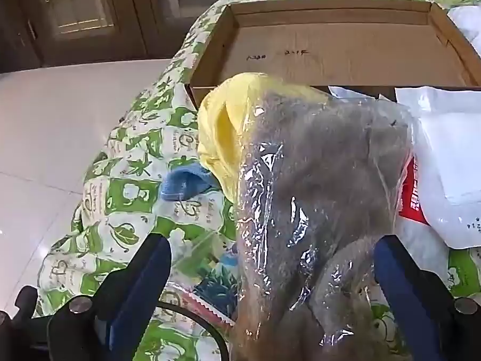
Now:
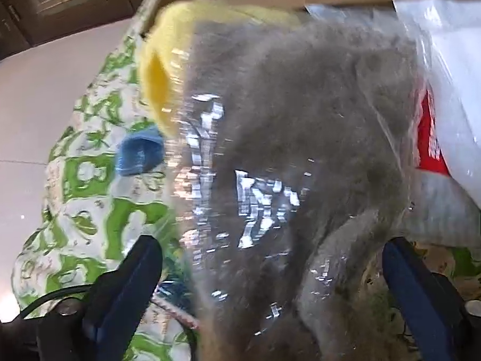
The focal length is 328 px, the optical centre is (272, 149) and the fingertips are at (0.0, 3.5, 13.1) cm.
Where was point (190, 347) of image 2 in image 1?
[216, 339]
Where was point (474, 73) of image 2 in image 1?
[452, 148]
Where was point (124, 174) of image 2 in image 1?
[167, 198]
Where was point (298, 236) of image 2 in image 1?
[318, 249]
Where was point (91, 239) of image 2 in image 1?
[129, 248]
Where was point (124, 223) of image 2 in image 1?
[165, 237]
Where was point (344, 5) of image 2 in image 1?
[357, 86]
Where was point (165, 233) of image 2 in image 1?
[201, 249]
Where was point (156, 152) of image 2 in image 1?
[196, 184]
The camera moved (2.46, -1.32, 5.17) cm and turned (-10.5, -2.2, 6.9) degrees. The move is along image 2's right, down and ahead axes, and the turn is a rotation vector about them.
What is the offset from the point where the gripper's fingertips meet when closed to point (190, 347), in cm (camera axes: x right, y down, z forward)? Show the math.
Same point in image 1: (216, 339)
Lens distortion: noticeable, but triangulation still works here
With the camera's turn undone = (216, 339) rotated by (10.5, 2.2, -6.9) degrees = (251, 269)
Shift in y = 269 − 347 = -78 px
Pixels from centre = 269 − 149 = 120 px
Depth = (focal length × move down − pixels from centre × move ahead) ÷ shift = (328 × (-1.32) − 120 × 5.17) ÷ (-78) = (-432.96 − 620.4) ÷ (-78) = -1053.36 ÷ (-78) = 13.5 cm
Right of the camera ≈ -3.9 cm
Down from the camera ≈ 9.6 cm
Offset = (right, down, depth) − fingertips = (-3.9, 9.6, 13.5) − (0.0, 3.5, 13.1) = (-3.9, 6.1, 0.4) cm
If I closed now, would that point be between the fingertips? no
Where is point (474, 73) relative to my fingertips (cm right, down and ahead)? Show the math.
Same point in image 1: (452, 148)
Lens distortion: too large to triangulate
Depth ≈ 15.0 cm
Right of the camera ≈ 10.9 cm
Down from the camera ≈ -4.1 cm
Offset = (right, down, depth) − fingertips = (10.9, -4.1, 15.0) − (0.0, 3.5, 13.1) = (10.9, -7.6, 1.9) cm
If I closed now, would that point be between the fingertips? no
